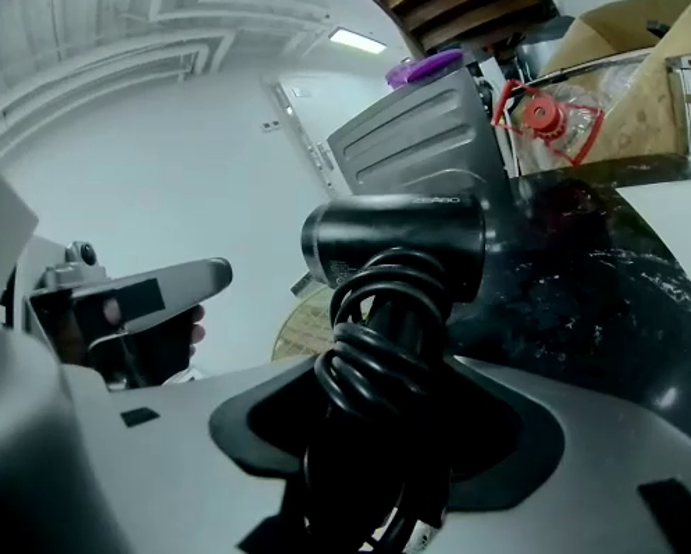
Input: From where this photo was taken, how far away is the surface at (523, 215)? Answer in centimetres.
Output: 20.9 centimetres
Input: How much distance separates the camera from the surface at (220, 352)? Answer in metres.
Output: 1.535 metres
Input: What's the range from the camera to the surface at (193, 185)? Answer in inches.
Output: 55.7 inches
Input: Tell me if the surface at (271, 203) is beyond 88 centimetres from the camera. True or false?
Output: true
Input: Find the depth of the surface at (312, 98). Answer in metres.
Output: 2.038 metres
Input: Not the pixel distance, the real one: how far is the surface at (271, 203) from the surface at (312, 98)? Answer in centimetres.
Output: 149.0 centimetres
